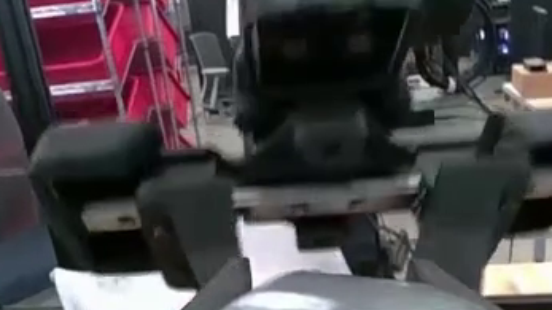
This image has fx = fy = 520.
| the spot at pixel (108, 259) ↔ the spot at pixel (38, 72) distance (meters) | 0.471 |
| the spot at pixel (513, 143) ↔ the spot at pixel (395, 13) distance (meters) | 0.059 |
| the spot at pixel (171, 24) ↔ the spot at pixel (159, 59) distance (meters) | 0.261 |
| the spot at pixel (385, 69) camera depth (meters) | 0.172 |
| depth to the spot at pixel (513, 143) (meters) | 0.167 |
